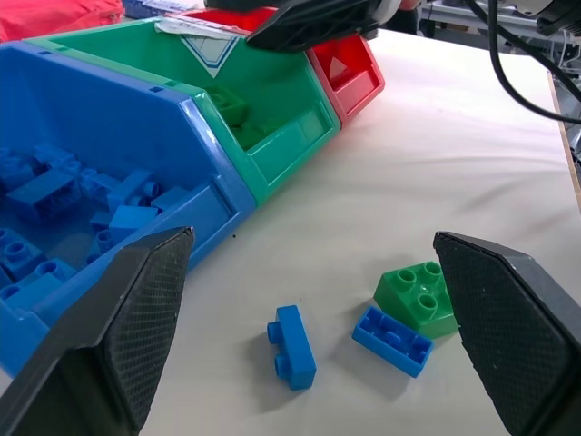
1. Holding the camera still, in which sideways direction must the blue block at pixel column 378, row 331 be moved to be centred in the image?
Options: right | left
left
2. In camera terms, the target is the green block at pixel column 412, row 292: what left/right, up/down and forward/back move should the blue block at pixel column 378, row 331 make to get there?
Right 2.0cm; up 1.6cm; forward 1.0cm
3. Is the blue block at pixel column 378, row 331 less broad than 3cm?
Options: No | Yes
Yes
